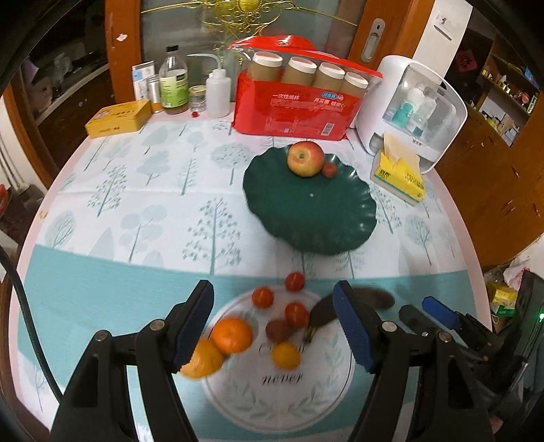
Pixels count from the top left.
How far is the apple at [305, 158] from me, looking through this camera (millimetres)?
The camera is 349mm from the apple at [305, 158].
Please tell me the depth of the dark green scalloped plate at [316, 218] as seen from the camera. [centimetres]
About 34cm from the camera.
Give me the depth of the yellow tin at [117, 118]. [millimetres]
It's about 362mm away.
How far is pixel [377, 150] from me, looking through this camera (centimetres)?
It's about 48cm away.
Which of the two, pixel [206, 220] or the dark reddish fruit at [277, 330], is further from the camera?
Pixel [206, 220] is further away.
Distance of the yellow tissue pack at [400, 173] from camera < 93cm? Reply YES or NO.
YES.
